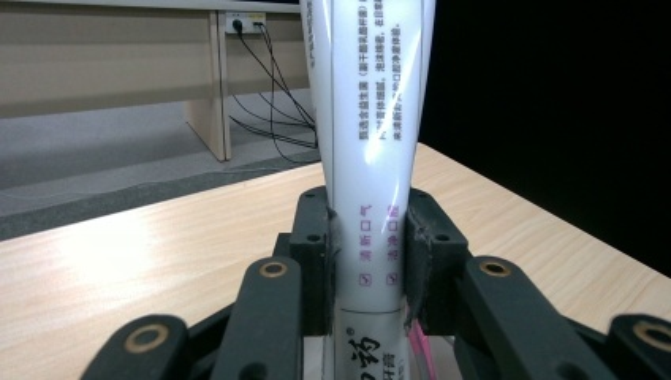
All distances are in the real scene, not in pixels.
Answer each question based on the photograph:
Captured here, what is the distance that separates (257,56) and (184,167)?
0.603 metres

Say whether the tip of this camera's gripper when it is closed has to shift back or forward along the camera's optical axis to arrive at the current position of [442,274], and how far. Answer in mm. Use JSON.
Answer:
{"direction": "back", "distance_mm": 39}

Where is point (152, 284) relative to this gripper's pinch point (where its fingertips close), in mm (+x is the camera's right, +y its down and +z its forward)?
(-155, 67, 158)

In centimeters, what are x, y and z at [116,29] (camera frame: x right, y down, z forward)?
(-74.9, -55.0, 116.2)

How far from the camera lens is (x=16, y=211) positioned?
3.991 ft

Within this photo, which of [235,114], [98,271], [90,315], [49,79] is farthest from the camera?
[235,114]

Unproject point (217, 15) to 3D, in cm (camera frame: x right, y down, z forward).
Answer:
(-45.2, -67.0, 130.5)

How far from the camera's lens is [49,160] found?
1.493 meters

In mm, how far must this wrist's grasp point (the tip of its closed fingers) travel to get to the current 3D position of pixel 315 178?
327

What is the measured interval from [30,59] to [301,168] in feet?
3.861

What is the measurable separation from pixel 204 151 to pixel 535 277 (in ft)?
5.432

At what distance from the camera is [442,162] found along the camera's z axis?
507 millimetres

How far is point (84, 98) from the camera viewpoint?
120.5 cm

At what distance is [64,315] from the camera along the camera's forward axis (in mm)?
240

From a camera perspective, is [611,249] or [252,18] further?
[252,18]

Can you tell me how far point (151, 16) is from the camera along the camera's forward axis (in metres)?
1.199

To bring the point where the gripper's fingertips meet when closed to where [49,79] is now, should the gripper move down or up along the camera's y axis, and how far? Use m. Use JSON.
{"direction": "up", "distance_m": 0.372}

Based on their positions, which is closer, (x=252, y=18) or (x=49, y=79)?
(x=49, y=79)

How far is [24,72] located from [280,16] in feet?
2.996

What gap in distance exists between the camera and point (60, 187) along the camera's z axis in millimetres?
1356

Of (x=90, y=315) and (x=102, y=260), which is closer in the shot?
(x=90, y=315)

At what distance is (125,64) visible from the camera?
48.21 inches

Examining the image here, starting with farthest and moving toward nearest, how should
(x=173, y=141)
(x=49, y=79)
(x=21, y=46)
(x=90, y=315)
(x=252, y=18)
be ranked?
(x=173, y=141)
(x=252, y=18)
(x=49, y=79)
(x=21, y=46)
(x=90, y=315)

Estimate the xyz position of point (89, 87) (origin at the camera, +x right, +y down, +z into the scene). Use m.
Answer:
(-0.866, -0.360, 1.197)

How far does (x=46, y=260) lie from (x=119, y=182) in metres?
1.335

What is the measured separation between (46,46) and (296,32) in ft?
2.941

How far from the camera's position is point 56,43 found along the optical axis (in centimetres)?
109.3
